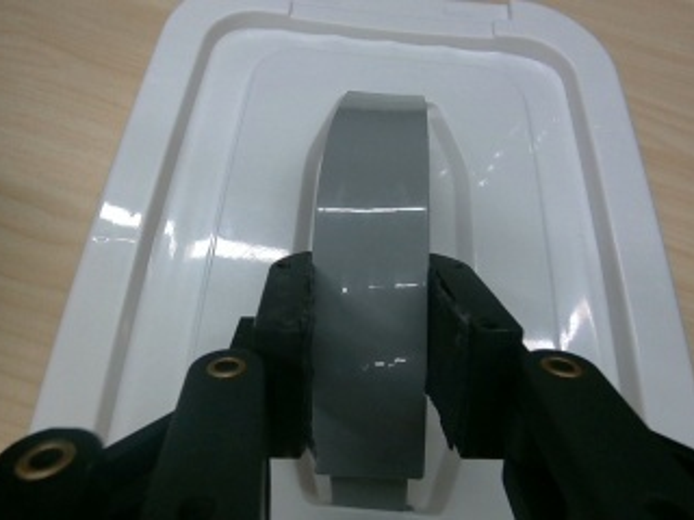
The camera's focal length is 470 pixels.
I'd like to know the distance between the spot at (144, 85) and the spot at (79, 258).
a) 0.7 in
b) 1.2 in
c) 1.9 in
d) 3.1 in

d

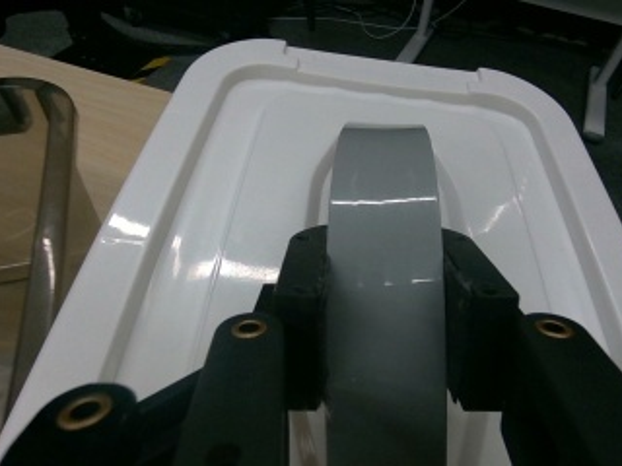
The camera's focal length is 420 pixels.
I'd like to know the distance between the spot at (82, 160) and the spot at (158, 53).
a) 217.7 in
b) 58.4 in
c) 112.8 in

b

